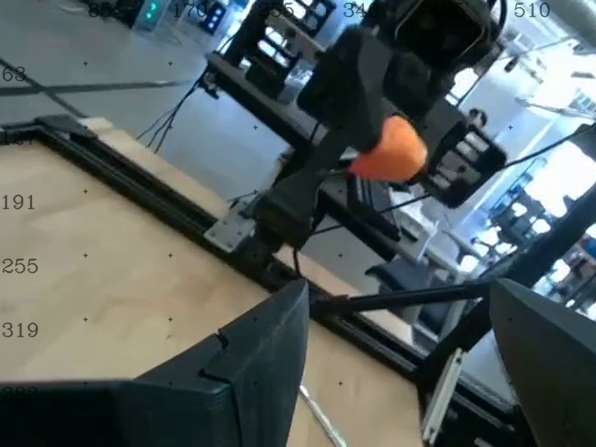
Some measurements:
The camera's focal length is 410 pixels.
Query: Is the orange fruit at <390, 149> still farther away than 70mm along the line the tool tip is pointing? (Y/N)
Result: Y
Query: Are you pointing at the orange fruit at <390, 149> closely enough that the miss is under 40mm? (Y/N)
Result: Y
